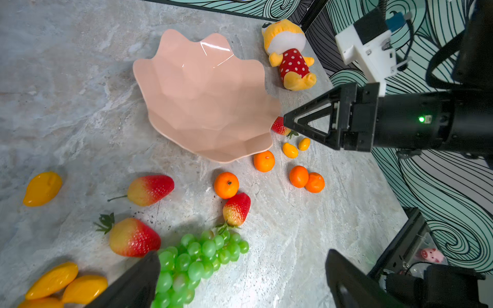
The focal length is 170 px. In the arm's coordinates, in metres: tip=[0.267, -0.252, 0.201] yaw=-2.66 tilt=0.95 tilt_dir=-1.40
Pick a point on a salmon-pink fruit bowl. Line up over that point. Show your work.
Salmon-pink fruit bowl: pixel (205, 98)
Spot straight below the gripper: (193, 249)
Error right in the picture ~ 0.002 m
Error up in the picture ~ 0.257 m
Picture right, in the arm's axes = (cos(yaw), sin(yaw)) = (cos(-2.66), sin(-2.66)) = (-0.886, -0.463)
Picture up, in the arm's axes = (-sin(yaw), cos(yaw)) = (0.463, -0.886)
Move = error right * picture right + error up * picture up = 0.002 * (-0.886, -0.463) + 0.257 * (0.463, -0.886) = (0.117, -0.229) m
Target = tip + move = (0.267, -0.252) + (0.117, -0.229) = (0.384, -0.481) m
Length of the move = sqrt(0.117**2 + (-0.229)**2) = 0.257 m
Lined up already (within 0.02 m)? 0.257 >= 0.02, so no
